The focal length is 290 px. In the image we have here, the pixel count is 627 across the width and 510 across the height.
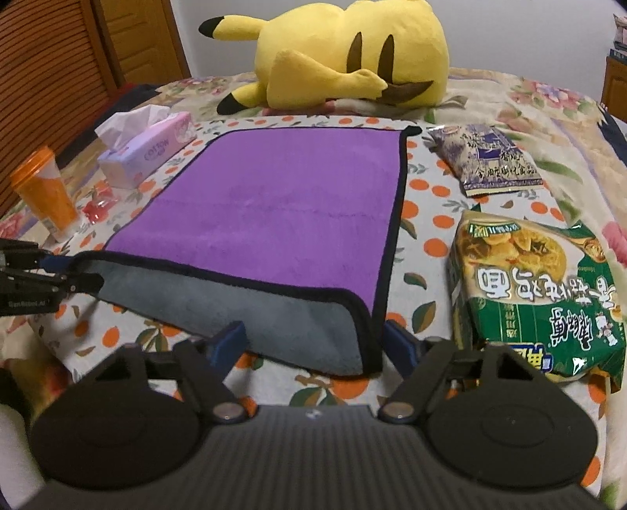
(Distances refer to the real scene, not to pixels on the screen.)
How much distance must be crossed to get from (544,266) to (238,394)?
0.710 feet

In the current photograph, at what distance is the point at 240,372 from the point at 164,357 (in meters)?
0.10

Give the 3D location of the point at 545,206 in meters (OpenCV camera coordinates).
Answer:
(0.252, -0.056, 0.241)

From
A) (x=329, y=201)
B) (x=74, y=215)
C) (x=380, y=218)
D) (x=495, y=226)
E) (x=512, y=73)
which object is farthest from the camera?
(x=512, y=73)

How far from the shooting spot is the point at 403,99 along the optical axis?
437 mm

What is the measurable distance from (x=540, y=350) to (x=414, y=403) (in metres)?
0.12

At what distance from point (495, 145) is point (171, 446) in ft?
1.22

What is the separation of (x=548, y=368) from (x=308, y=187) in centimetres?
26.4

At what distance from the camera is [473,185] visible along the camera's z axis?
262 millimetres

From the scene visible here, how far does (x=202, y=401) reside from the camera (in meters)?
0.06

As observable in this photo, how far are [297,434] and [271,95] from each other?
0.54 meters

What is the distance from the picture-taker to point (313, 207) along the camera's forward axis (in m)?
0.27

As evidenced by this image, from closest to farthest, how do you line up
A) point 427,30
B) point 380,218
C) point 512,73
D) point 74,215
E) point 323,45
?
point 380,218, point 74,215, point 427,30, point 323,45, point 512,73

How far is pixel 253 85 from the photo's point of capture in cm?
57.5

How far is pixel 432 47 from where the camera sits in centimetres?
36.4

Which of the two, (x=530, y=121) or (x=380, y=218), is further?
(x=530, y=121)

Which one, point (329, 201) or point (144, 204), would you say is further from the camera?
point (144, 204)

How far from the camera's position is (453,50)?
42.19 inches

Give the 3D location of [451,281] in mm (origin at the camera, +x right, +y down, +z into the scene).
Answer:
(97, 17, 190)

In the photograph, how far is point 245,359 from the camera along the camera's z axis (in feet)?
0.59

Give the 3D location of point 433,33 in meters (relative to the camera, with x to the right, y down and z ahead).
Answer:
(0.199, -0.379, 0.352)

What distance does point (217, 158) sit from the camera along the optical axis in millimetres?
375

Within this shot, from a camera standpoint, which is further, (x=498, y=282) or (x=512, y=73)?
(x=512, y=73)
